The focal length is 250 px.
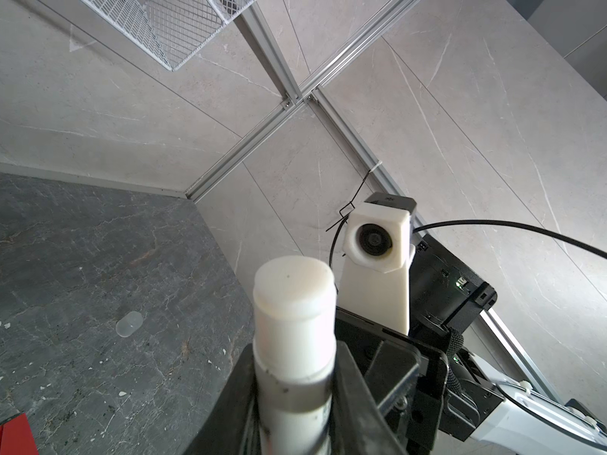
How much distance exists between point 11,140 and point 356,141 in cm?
65.6

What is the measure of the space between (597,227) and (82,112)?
1025 mm

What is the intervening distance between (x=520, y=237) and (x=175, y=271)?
0.781 meters

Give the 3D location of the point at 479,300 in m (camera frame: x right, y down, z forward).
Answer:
(0.146, 0.056, 0.218)

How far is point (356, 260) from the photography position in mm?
163

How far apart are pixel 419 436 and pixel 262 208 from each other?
2.138 ft

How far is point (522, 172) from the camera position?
0.605m

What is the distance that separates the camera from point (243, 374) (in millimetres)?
80

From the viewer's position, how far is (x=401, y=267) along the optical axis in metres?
0.154

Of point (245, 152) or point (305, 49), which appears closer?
point (305, 49)

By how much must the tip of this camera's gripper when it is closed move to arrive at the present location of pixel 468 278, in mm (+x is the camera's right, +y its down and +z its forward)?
(135, -9, 112)

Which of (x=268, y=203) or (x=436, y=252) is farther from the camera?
(x=268, y=203)

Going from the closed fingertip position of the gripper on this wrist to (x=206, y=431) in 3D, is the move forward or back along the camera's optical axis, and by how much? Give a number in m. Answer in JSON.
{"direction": "back", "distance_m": 0.031}

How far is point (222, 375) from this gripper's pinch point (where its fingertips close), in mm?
466

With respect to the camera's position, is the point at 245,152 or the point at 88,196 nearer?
the point at 88,196

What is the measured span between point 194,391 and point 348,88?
0.734 m

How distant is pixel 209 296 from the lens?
22.56 inches

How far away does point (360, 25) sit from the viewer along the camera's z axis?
0.647m

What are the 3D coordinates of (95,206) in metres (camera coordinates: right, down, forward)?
(-0.378, -0.036, 0.449)

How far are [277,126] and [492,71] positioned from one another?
21.76 inches

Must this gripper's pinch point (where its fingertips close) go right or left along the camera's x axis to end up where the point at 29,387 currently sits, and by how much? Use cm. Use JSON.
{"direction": "left", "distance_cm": 28.2}

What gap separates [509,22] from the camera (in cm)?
60.3

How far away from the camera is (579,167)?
22.82 inches

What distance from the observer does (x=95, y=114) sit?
15.76 inches

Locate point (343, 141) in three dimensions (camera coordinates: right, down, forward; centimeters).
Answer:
(10.9, -22.3, 69.6)

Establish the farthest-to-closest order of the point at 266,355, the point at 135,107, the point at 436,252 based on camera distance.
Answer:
the point at 135,107, the point at 436,252, the point at 266,355

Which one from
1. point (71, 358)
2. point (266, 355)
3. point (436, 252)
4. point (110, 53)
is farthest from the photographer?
point (110, 53)
